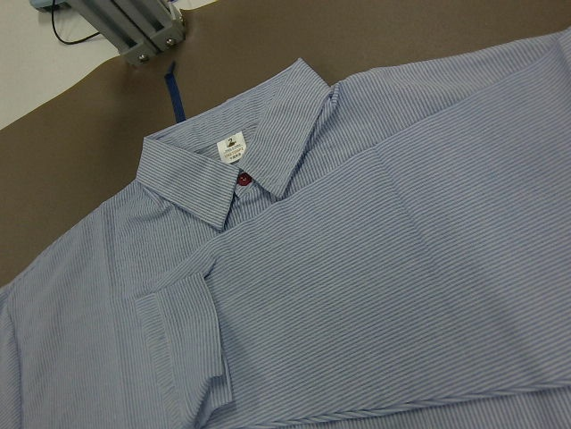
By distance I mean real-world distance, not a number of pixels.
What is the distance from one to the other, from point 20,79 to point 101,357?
0.552m

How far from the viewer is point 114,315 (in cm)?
35.4

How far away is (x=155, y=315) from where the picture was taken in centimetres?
33.6

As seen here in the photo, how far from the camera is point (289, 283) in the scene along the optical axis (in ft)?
1.016

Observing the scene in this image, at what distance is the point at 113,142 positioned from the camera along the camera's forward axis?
41.7cm

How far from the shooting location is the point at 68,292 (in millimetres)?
382

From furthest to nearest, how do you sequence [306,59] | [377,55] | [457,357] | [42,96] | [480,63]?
[42,96] > [306,59] > [377,55] > [480,63] > [457,357]

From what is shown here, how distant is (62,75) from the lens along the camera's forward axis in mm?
644

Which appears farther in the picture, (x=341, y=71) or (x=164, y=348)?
(x=341, y=71)

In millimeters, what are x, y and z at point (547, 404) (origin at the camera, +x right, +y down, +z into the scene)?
(147, 107, 230)

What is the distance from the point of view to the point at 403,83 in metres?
0.322

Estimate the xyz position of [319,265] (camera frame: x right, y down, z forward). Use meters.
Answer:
(0.025, 0.039, 0.306)

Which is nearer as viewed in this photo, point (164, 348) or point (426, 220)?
point (426, 220)

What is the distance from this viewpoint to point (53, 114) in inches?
18.10

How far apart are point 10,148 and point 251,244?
0.335m

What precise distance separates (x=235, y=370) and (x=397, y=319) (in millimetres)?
125

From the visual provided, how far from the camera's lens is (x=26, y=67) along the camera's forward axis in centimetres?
68.1

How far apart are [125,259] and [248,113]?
17.2cm

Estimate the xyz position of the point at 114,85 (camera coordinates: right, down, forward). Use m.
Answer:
(-0.183, -0.136, 0.439)

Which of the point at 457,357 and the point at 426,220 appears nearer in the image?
the point at 457,357

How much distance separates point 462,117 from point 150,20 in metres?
0.293

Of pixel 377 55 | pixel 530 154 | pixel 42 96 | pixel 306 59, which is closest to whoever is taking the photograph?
pixel 530 154

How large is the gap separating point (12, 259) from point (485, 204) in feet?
1.446
